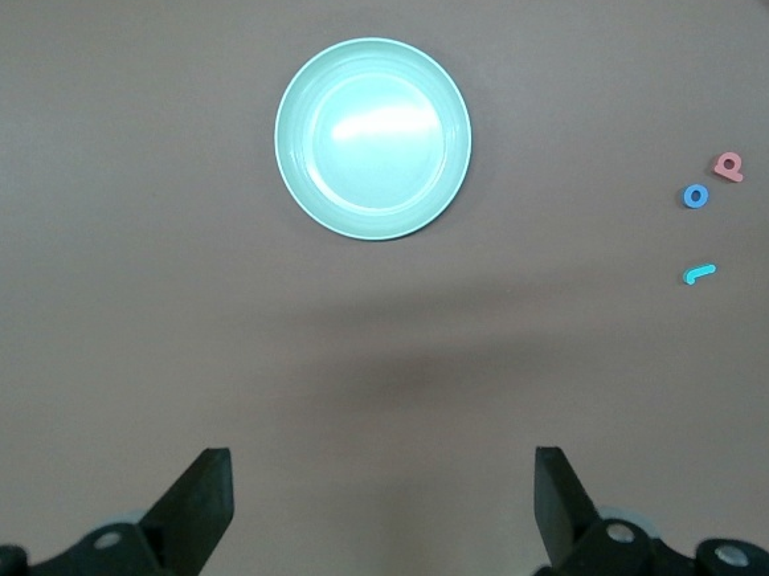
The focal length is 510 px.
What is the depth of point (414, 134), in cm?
53.0
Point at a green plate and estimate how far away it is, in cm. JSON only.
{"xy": [375, 139], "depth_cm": 53.2}
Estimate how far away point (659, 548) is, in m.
0.103
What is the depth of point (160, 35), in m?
0.523
